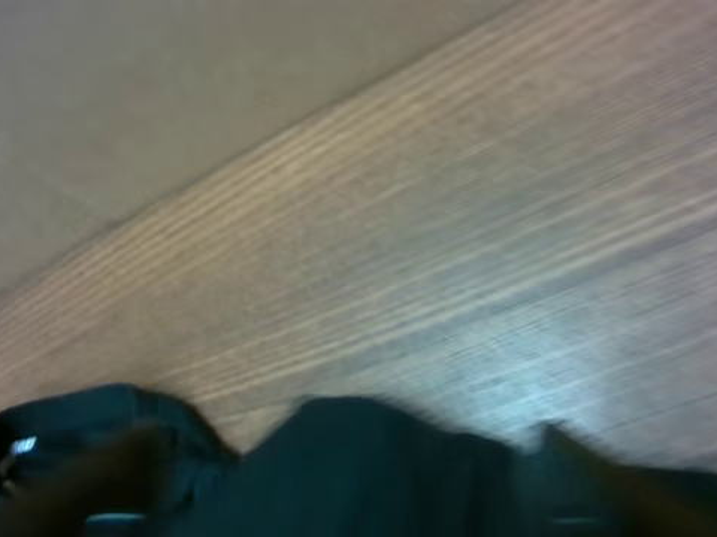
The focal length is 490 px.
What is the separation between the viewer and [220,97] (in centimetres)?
29.2

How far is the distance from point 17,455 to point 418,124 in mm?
320

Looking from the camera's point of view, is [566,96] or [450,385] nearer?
[450,385]

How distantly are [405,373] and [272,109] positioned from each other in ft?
0.619

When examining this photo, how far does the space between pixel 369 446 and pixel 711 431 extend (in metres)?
0.133

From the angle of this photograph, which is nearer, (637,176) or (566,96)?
(637,176)

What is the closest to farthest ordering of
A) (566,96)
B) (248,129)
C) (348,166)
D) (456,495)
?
(456,495)
(566,96)
(348,166)
(248,129)

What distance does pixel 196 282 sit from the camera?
0.306 metres

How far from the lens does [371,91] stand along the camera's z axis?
1.016 feet

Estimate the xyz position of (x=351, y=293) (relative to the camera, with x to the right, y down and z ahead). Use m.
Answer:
(-0.004, 0.013, 0.262)

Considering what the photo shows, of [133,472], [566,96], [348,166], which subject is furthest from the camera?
[348,166]

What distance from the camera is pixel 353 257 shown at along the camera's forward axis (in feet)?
0.886

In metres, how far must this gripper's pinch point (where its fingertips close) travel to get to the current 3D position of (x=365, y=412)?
0.142

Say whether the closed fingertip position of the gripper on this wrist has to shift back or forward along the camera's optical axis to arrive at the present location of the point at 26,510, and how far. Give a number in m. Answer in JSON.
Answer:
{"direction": "back", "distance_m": 0.037}

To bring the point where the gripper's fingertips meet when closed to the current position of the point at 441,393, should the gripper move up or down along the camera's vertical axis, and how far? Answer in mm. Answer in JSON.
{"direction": "down", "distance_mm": 23}

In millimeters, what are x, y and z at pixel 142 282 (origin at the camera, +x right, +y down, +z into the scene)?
(-147, 10, 325)

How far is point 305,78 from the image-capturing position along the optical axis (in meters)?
0.299

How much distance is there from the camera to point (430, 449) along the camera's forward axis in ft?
0.704

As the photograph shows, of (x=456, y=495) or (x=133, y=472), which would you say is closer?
(x=133, y=472)

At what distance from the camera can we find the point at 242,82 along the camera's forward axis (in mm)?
287

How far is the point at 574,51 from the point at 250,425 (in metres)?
0.268

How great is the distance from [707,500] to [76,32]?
33.9 cm

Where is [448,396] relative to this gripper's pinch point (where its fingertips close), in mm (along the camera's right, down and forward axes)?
(44, 24, 129)

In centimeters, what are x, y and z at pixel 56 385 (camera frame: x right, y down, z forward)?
(-20.5, 7.9, 32.1)

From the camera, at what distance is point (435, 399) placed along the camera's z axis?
226 millimetres

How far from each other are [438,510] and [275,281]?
149 millimetres

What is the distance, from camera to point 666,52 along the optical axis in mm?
245
